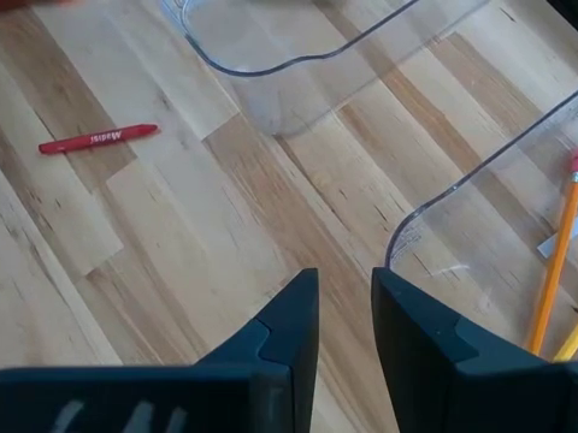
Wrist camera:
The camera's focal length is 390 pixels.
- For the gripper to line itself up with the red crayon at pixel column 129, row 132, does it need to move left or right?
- left
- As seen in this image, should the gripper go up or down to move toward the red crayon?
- up
